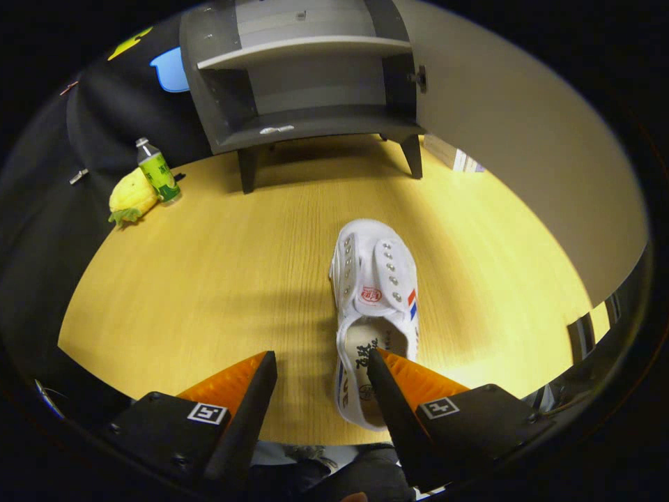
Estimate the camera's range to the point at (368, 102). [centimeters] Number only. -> 45.1
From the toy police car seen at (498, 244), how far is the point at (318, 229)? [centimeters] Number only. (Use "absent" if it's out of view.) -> absent
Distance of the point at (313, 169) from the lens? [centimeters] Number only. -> 38.3
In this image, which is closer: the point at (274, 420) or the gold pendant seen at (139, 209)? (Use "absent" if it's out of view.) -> absent
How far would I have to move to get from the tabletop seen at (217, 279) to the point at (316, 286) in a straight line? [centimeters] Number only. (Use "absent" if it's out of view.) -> 11.1
